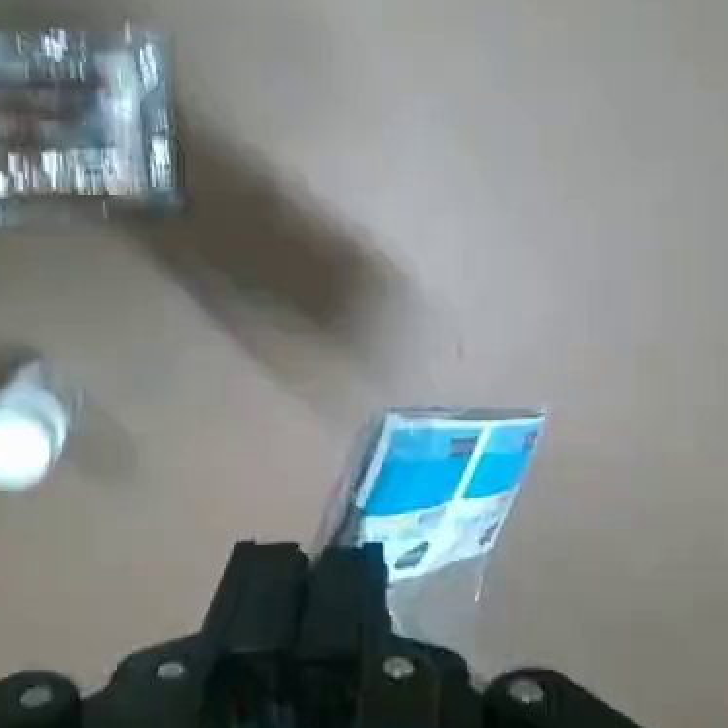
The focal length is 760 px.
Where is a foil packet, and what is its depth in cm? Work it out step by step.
Location: (34, 129)
Edge pixels: (26, 33), (37, 200)
Span in the image = √((37 - 26)² + (200 - 33)²) = 167 px
Physical span ≈ 6.5 cm
Distance from the camera = focal length · physical span / span in the image = 760 · 6.5 / 167 = 29.6 cm
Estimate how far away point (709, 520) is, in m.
0.417
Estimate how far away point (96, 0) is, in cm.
29.2
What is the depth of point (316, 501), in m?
0.378
